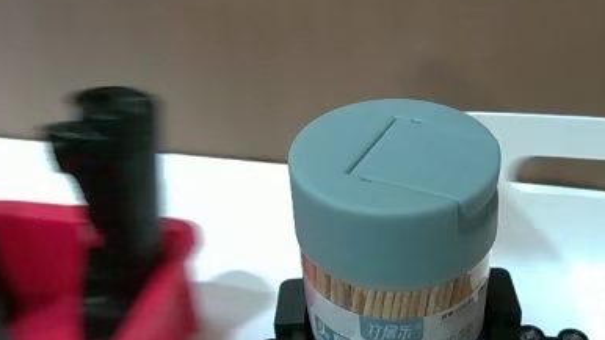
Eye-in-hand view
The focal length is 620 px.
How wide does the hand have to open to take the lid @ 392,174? roughly 0.040 m
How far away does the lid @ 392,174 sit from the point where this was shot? roughly 0.122 m
